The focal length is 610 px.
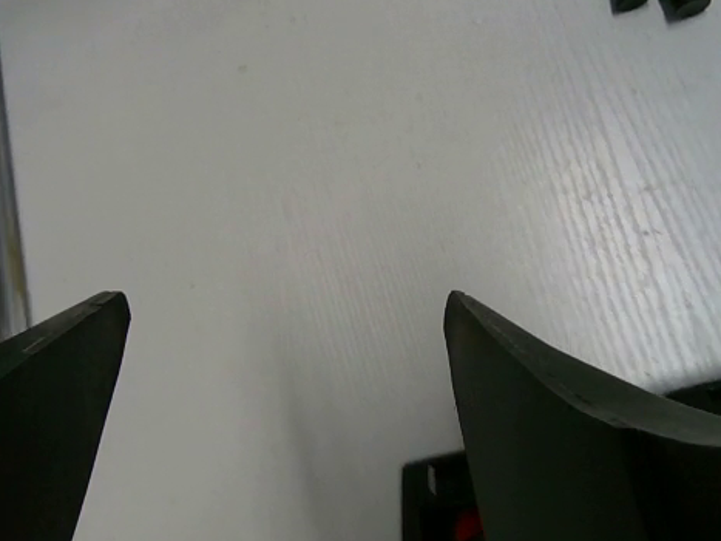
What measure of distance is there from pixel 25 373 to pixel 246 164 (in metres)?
0.30

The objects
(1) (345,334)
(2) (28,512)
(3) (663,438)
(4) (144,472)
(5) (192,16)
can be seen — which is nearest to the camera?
(3) (663,438)

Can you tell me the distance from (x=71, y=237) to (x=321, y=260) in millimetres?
193

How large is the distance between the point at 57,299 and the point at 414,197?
10.27 inches

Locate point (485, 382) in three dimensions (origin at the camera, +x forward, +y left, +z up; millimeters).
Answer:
(122, -24, -22)

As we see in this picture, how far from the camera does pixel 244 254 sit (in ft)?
1.22

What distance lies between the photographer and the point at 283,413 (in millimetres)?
351

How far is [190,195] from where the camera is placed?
38.8 centimetres

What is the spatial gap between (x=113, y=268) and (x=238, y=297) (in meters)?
0.10

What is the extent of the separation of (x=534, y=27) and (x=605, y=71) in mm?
46

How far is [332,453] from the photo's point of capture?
1.113 feet

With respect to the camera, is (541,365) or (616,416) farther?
(541,365)

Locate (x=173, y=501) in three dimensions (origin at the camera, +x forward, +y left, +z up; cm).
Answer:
(36.6, 11.4, -14.1)

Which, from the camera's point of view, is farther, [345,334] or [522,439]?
[345,334]

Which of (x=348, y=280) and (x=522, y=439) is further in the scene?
(x=348, y=280)

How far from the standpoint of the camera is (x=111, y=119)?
16.35 inches

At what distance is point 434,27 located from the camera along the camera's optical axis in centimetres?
35.0

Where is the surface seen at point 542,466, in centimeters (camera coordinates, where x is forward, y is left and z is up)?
(9.5, -2.7, -2.9)

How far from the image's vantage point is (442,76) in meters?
0.34

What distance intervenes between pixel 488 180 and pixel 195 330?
0.20 m

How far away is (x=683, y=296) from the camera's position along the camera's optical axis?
0.30 m

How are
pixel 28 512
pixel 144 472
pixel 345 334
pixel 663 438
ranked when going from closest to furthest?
pixel 663 438, pixel 28 512, pixel 345 334, pixel 144 472

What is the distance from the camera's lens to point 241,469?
0.35 m
